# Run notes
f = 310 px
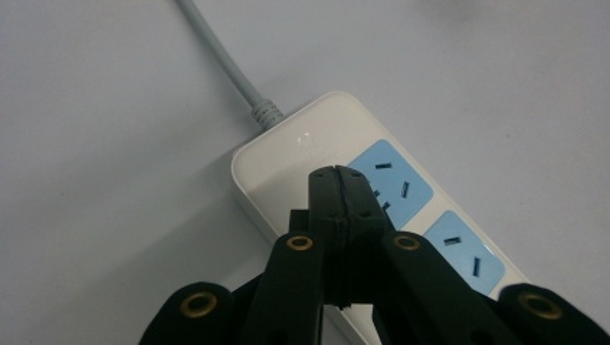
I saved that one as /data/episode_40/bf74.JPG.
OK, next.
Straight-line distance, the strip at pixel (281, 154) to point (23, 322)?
Just about 119 mm.
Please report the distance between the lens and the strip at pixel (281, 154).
Estimated at 132 mm.
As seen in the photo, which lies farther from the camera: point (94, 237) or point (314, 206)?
That would be point (94, 237).
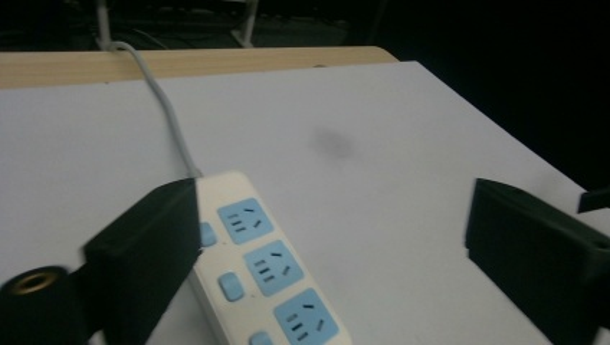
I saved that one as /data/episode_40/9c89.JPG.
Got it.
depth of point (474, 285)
I'd say 306 mm.
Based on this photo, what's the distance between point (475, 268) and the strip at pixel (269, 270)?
The distance is about 229 mm.
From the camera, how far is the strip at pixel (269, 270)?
I'd estimate 216 mm.
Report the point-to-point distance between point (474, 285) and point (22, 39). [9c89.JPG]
approx 1857 mm
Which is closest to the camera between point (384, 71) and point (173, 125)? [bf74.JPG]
Point (173, 125) is closer.
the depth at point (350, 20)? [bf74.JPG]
205 mm, roughly.
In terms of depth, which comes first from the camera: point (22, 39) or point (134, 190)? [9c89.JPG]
Pretty sure it's point (134, 190).
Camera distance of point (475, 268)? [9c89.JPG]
Roughly 322 mm from the viewpoint.
